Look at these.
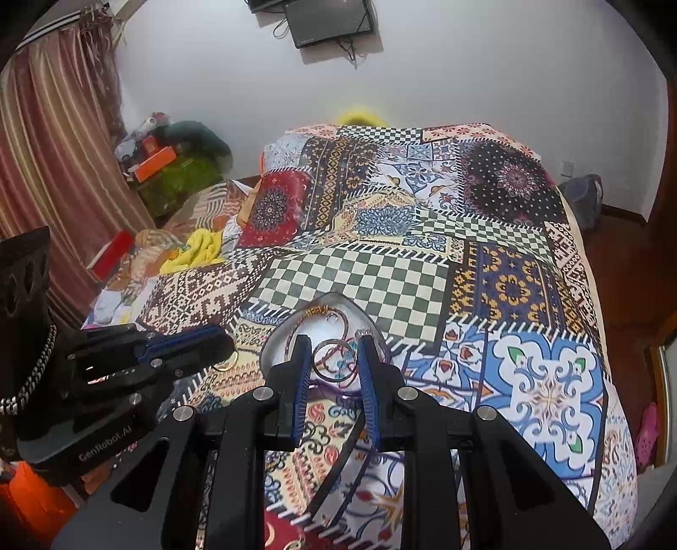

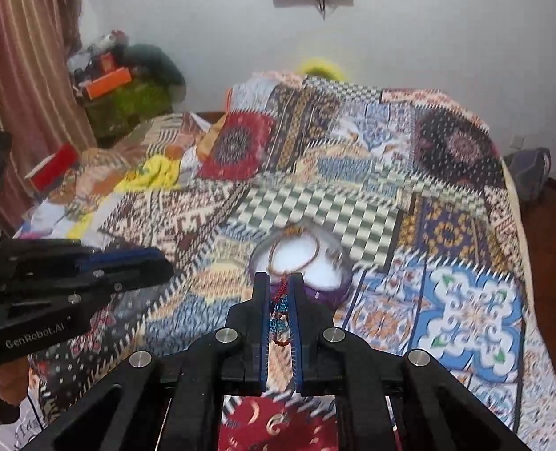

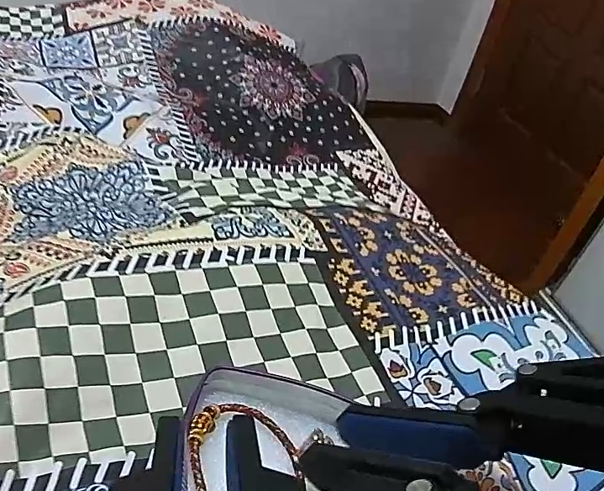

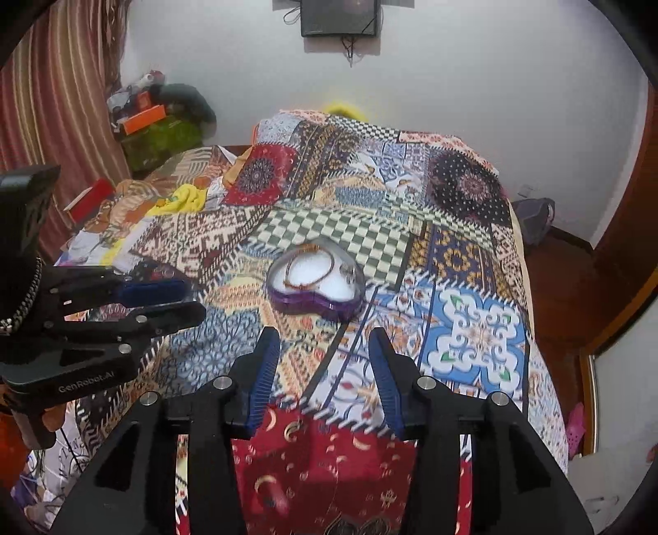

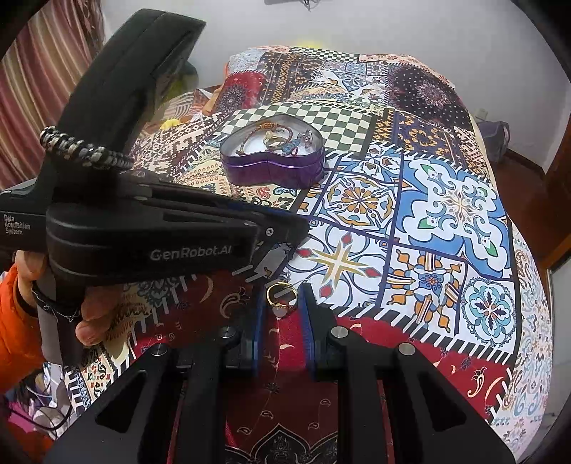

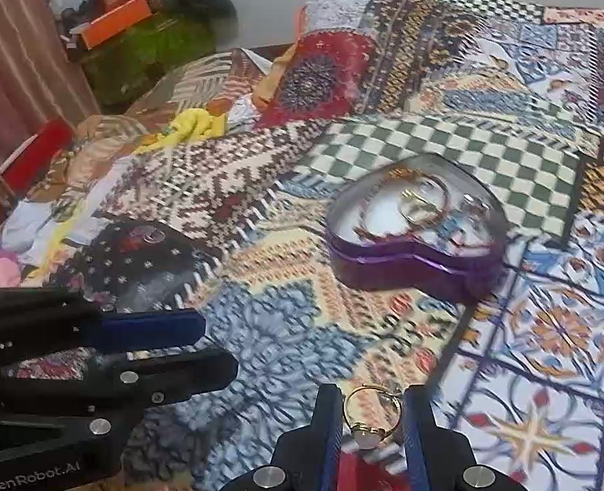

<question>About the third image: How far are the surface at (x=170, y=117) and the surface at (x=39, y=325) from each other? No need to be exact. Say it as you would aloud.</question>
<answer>thirty-eight centimetres</answer>
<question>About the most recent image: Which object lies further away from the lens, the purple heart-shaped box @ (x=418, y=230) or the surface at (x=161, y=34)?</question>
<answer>the surface at (x=161, y=34)</answer>
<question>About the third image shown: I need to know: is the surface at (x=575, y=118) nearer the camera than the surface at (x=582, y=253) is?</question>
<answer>no</answer>
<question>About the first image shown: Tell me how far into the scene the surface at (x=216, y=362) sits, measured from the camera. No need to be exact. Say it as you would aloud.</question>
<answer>thirteen centimetres</answer>
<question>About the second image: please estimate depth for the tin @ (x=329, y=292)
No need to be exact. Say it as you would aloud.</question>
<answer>twenty-four centimetres</answer>
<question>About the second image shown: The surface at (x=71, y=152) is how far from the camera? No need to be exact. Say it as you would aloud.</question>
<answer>one hundred centimetres</answer>
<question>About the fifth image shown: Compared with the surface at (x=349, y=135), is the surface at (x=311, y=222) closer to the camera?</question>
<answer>yes</answer>
